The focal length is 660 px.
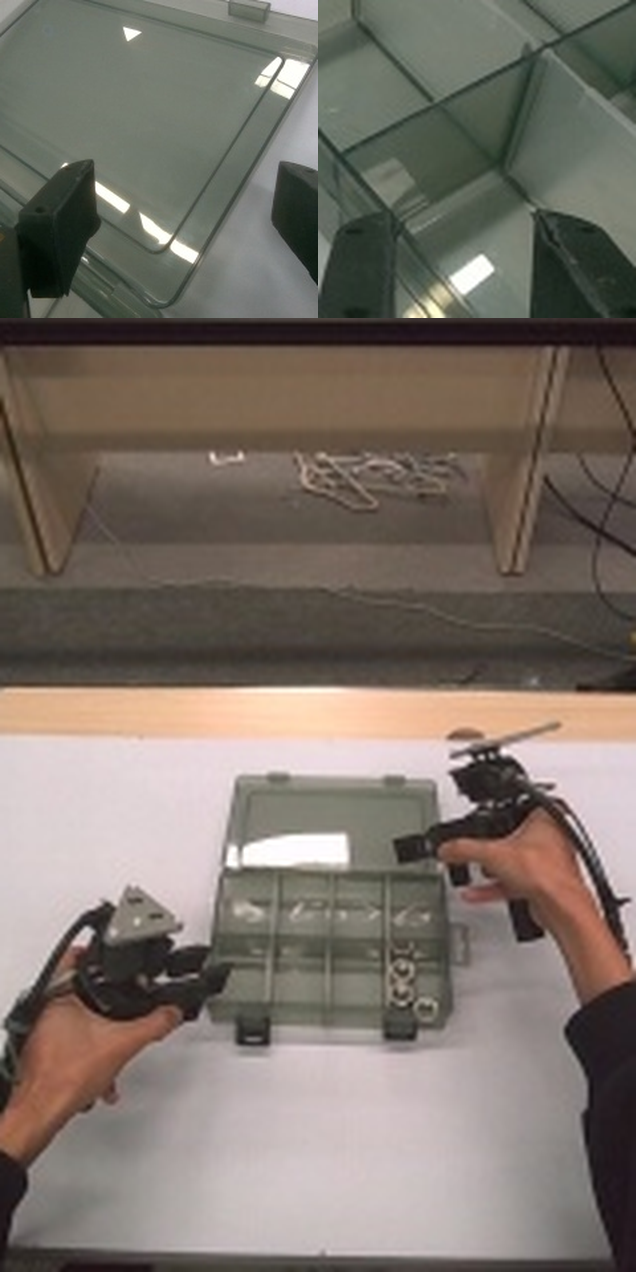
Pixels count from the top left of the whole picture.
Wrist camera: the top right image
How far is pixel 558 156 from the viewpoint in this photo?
143 mm

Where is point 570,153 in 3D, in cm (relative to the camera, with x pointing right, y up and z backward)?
(1.9, 0.1, -14.0)

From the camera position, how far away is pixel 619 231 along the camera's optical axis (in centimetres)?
14.0

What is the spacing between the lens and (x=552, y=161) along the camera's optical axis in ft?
0.481

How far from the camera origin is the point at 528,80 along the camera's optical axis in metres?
0.136

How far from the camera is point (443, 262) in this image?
0.146 meters

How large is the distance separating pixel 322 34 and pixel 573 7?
70 mm

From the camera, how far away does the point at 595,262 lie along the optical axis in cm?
8.3

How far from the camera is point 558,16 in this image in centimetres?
19.6

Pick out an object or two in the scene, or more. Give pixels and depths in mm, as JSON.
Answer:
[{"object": "thin side wall", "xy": [440, 304], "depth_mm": 92}]

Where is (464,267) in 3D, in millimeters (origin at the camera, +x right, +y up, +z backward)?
(-3, -25, -147)

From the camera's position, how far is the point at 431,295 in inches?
3.53

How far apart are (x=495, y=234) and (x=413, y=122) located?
4.4 cm
